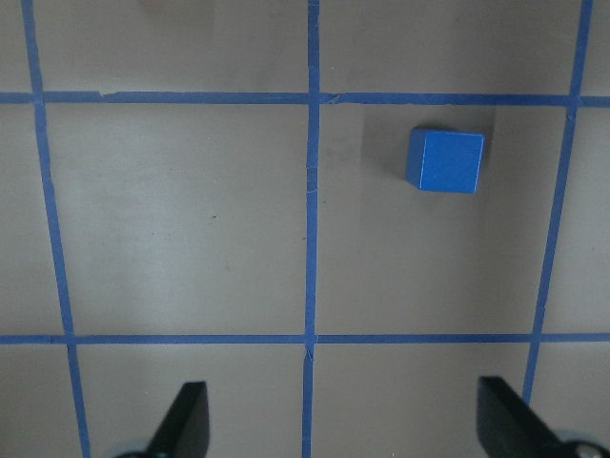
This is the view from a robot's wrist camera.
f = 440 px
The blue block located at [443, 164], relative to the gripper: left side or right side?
right
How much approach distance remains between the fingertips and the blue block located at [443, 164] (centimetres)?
22.0 centimetres
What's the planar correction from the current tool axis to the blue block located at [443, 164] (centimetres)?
right: 10.1 centimetres and up: 8.8 centimetres
